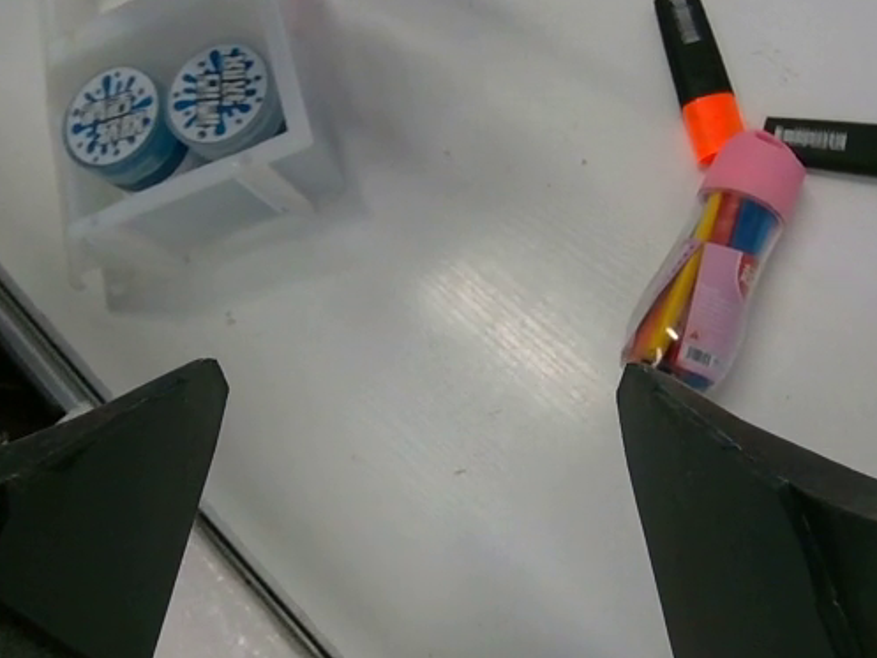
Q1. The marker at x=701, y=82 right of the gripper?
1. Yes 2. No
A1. 1.

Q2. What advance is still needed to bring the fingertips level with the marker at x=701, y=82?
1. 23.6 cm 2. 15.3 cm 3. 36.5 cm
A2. 1.

